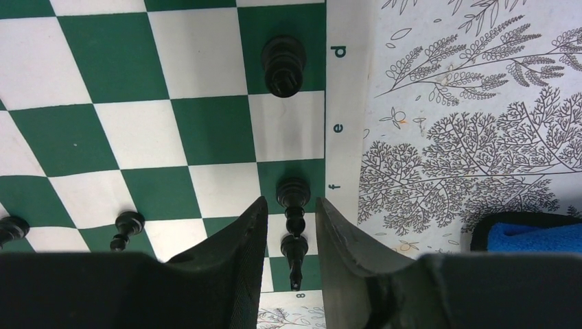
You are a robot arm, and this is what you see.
The gripper tips — how far from the black chessman at [294, 192]?
1.4 centimeters
Give me the range from the camera to the black pawn at [130, 222].
(A) 33.9 centimeters (B) 16.9 centimeters
(B) 16.9 centimeters
Is the blue cloth at [510, 238] to the gripper's left or to its right?
(A) left (B) right
(B) right
